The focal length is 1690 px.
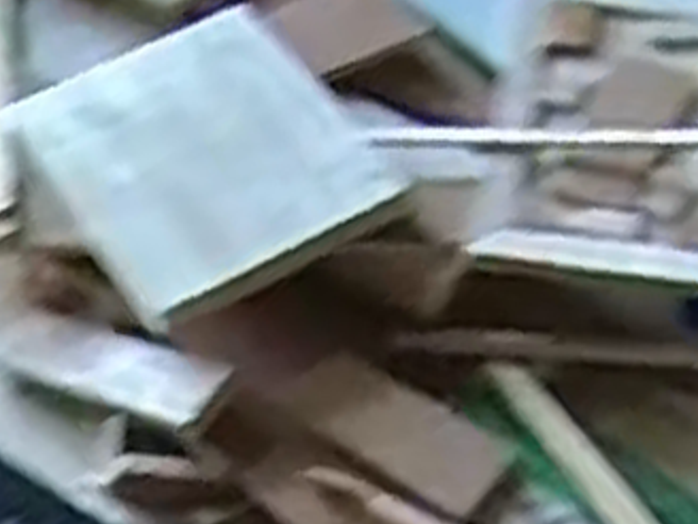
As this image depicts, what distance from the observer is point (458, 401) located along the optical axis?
0.778 meters

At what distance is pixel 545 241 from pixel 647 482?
0.121m

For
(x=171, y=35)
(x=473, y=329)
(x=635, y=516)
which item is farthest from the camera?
(x=171, y=35)

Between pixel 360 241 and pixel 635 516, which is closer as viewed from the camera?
pixel 635 516

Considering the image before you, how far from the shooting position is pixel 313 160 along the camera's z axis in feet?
2.624

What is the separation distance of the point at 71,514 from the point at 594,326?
0.248m

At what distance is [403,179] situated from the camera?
785 millimetres

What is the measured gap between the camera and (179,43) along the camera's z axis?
0.864 metres

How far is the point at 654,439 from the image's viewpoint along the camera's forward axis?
756 mm

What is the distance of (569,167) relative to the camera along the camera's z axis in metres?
0.817

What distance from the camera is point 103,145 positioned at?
0.813 metres

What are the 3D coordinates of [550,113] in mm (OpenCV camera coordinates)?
(100, -74, 841)

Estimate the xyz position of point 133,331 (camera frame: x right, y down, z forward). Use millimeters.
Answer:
(-99, 32, 780)

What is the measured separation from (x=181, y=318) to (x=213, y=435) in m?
0.056

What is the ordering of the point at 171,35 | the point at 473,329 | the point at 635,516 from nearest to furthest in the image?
1. the point at 635,516
2. the point at 473,329
3. the point at 171,35

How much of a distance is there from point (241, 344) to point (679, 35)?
0.960 ft

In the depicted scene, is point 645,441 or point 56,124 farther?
point 56,124

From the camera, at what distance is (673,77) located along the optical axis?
0.856m

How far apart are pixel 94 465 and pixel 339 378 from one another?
116 mm

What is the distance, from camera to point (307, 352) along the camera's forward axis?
784mm

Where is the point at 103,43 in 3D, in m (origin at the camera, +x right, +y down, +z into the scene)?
(-0.126, -0.112, 0.880)

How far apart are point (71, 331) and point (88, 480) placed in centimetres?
8.2

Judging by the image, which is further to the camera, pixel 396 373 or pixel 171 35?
pixel 171 35
